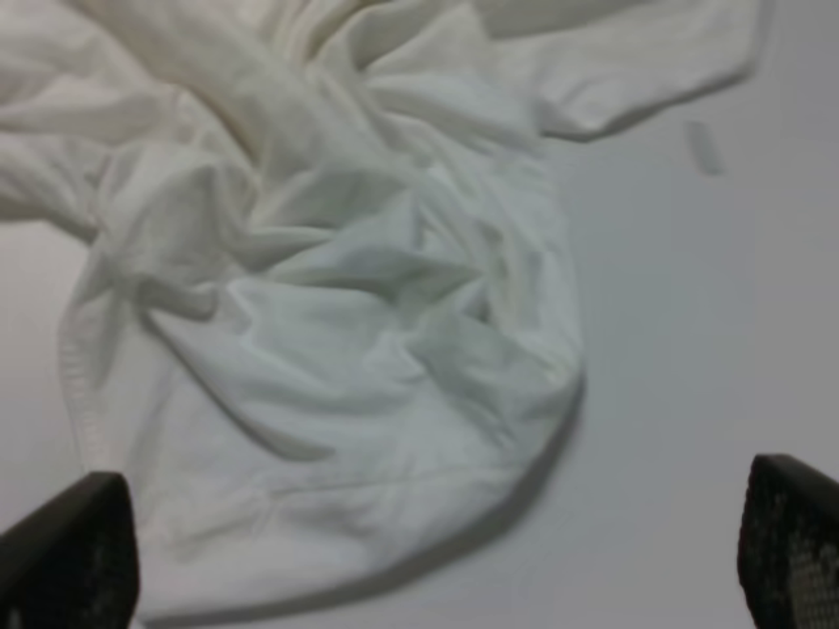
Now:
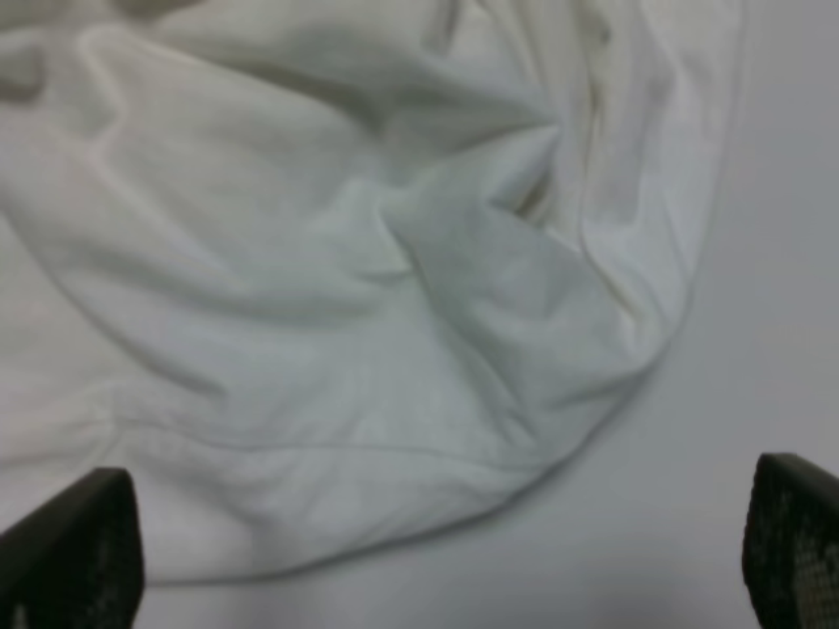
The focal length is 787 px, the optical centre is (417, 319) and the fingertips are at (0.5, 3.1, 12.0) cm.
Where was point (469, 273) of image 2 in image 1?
[459, 352]
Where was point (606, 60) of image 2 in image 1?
[502, 248]
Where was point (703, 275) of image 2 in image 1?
[584, 344]
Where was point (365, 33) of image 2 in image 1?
[380, 250]
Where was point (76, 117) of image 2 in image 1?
[234, 323]
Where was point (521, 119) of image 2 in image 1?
[465, 275]
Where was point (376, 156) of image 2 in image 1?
[395, 315]
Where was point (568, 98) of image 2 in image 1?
[487, 265]
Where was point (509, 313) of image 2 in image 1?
[486, 369]
